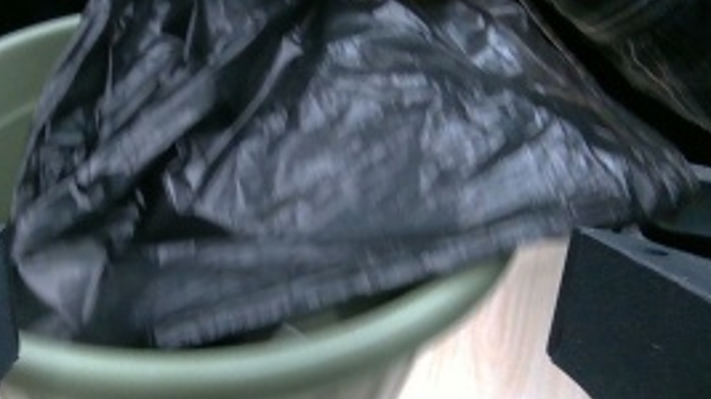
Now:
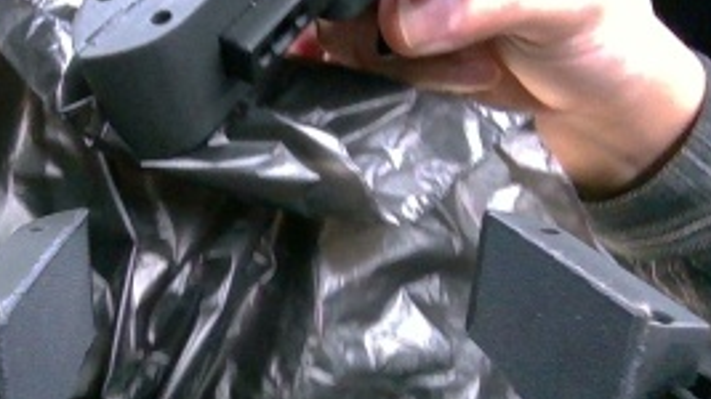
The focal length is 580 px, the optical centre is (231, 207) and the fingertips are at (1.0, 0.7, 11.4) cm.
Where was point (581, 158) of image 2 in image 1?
out of view
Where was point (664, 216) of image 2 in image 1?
out of view
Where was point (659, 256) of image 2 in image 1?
[630, 32]
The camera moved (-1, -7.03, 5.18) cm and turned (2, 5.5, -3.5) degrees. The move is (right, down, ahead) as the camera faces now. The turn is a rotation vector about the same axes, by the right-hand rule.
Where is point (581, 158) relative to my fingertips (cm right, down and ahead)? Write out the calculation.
In image 1: out of view, so can't triangulate
Depth by eye ≈ 21.5 cm
Right of the camera ≈ 13.1 cm
Down from the camera ≈ -1.9 cm
From the fingertips = (right, down, depth) - fingertips = (13.1, -1.9, 21.5) - (1.0, 0.7, 11.4) = (12.1, -2.6, 10.1) cm
Between the fingers? no
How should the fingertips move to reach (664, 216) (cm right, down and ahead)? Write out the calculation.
In image 1: out of view, so can't triangulate
Depth by eye ≈ 21.8 cm
Right of the camera = (x - centre x) · depth / focal length = (664 - 231) · 21.8 / 580 = 16.3 cm
Down from the camera = (y - centre y) · depth / focal length = (216 - 207) · 21.8 / 580 = 0.3 cm
From the fingertips = (right, down, depth) - fingertips = (16.3, 0.3, 21.8) - (1.0, 0.7, 11.4) = (15.3, -0.4, 10.4) cm
Between the fingers? no
